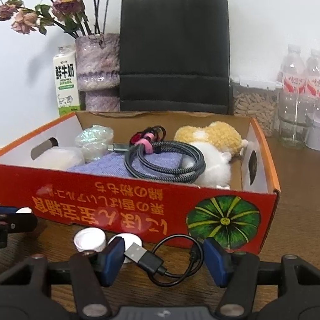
Operator: depth from camera for pixel (234, 95)
A. 188.3 cm B. 372.8 cm C. 95.1 cm D. 48.0 cm
Robot: D
Operator: Quick one: depth of the purple knitted cloth located at (114, 164)?
A. 79.1 cm B. 46.1 cm C. 26.8 cm
Robot: C
Operator: Of pixel (41, 284) and the yellow-and-white plush toy located at (211, 139), which is a longer way from the camera?
A. pixel (41, 284) B. the yellow-and-white plush toy located at (211, 139)
Robot: B
Operator: Is pixel (179, 10) nearer to the point the photo was taken from than pixel (303, 194)?
A. No B. Yes
Robot: A
Operator: How much distance separates the camera from pixel (18, 192)?
A. 23.4 cm B. 45.2 cm
Robot: A
Operator: What's the 3D distance pixel (179, 10) to the yellow-and-white plush toy located at (211, 139)?
A. 32.9 cm B. 47.5 cm
Robot: A
Operator: Distance of pixel (164, 49) from the lens?
A. 97.7 cm B. 48.5 cm
Robot: B
Operator: camera to pixel (287, 50) distance pls
A. 48.2 cm B. 85.3 cm
Robot: A
